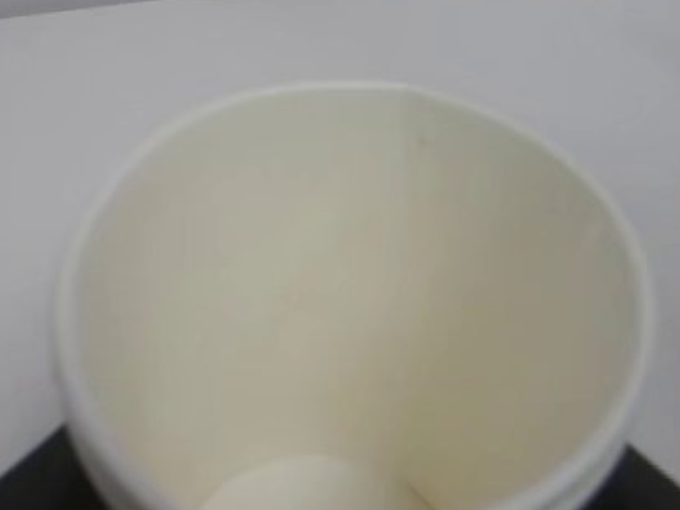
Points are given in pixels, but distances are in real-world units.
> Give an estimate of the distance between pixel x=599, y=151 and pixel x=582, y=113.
approx. 0.026m
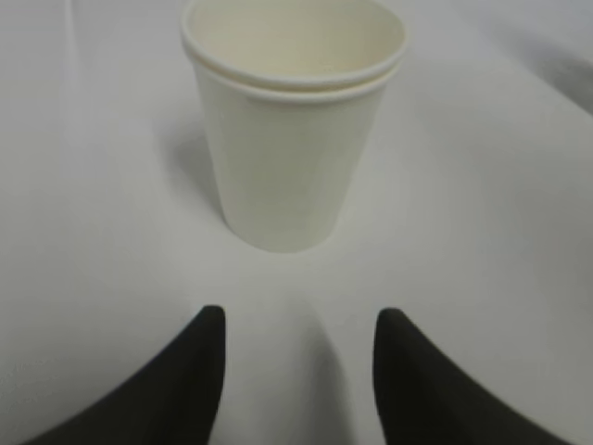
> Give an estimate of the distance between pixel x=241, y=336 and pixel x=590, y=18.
approx. 0.424m
